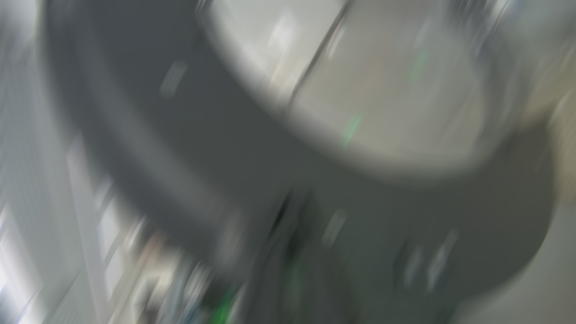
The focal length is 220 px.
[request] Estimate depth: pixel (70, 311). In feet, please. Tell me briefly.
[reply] 9 ft from the camera.
